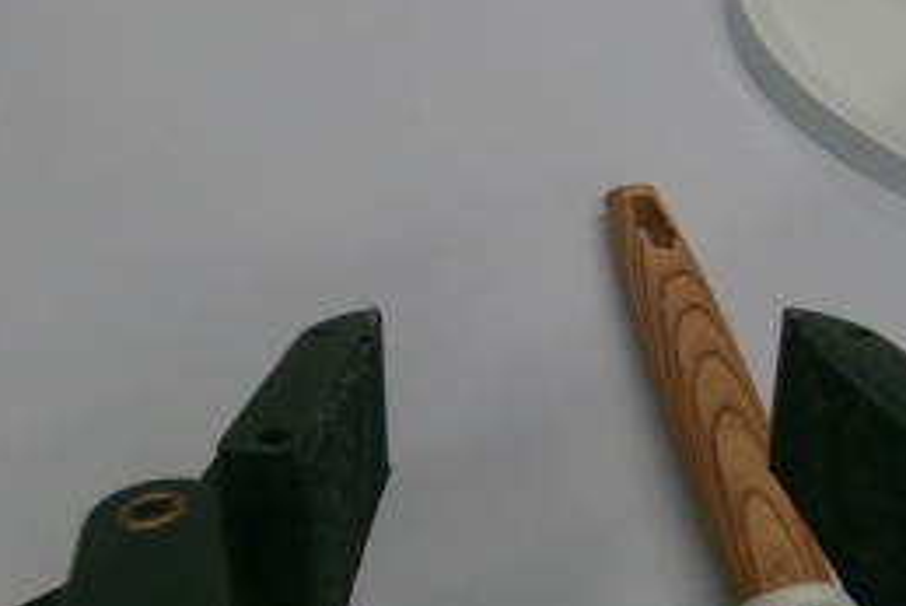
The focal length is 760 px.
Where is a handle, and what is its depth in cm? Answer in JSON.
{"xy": [771, 555], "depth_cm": 14.4}
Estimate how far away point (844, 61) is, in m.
0.26
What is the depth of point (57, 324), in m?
0.19
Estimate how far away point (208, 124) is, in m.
0.23
